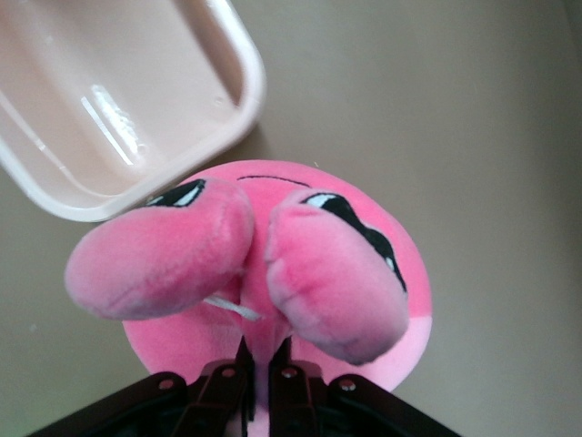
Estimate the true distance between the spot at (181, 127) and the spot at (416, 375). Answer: Roughly 48.0 cm
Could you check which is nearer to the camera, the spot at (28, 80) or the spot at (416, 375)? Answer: The spot at (28, 80)
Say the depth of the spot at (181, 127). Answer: Roughly 43.1 cm
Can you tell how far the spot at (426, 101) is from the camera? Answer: Roughly 44.3 cm
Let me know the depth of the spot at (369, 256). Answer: Roughly 12.9 cm
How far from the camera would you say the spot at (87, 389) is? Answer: Roughly 51.0 cm
